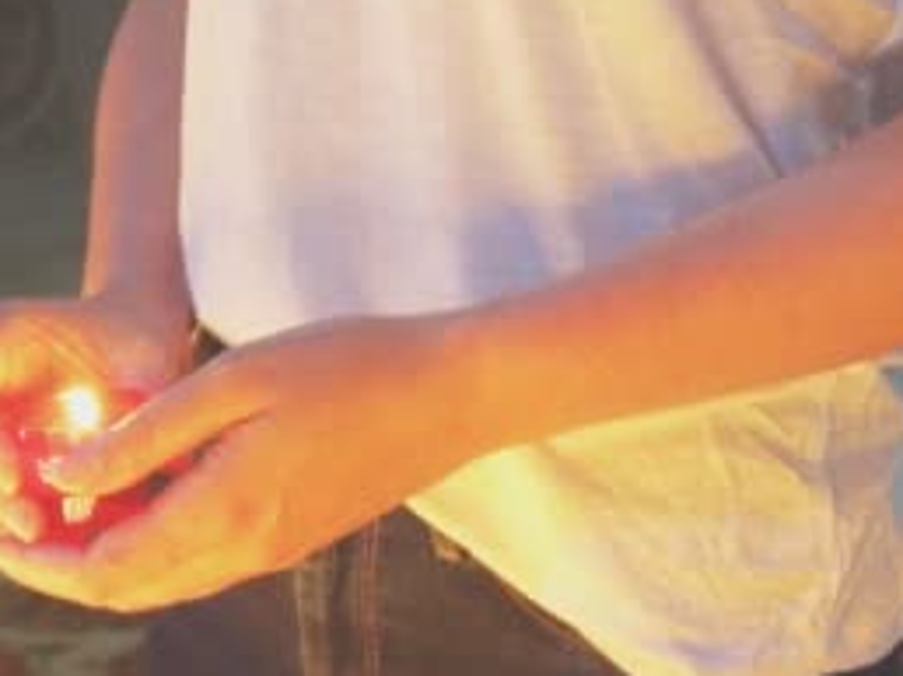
depth from camera for the burning candle @ [61, 436]
Give it in millimeters.

1183 millimeters

Is the burning candle @ [61, 436] small enough across to fit a 90 millimeters opening? Yes or no?

Yes

